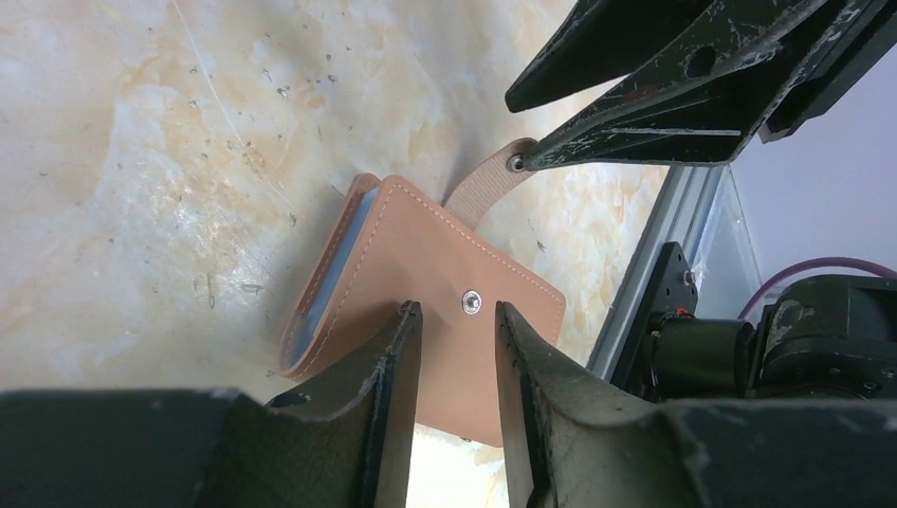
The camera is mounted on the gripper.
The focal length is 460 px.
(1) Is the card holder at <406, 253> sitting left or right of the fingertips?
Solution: left
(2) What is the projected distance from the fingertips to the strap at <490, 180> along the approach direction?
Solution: The strap at <490, 180> is 0.076 m ahead.
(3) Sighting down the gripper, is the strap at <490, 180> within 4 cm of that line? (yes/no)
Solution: yes
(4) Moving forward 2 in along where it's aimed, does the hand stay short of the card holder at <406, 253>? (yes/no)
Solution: no
